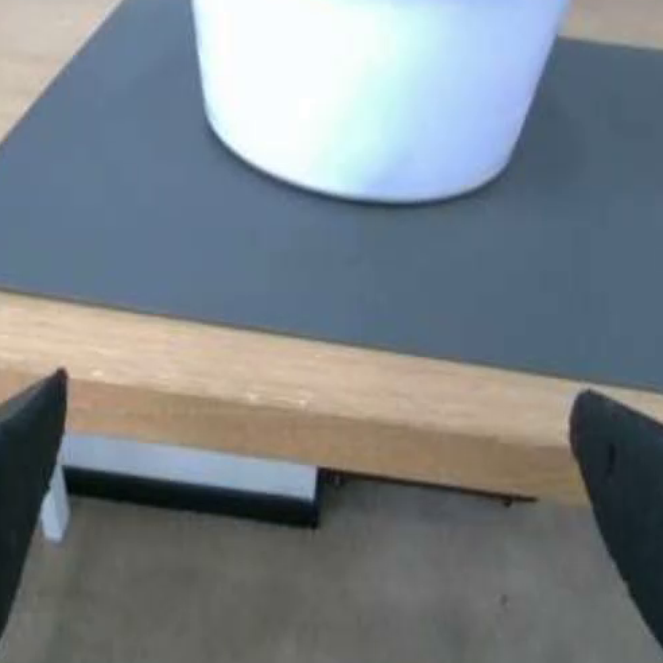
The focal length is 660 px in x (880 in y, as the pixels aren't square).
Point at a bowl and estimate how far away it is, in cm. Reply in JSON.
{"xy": [382, 62], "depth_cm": 29.6}
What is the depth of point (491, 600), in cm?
119.6
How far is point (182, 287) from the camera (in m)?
0.291
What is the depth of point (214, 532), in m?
1.260
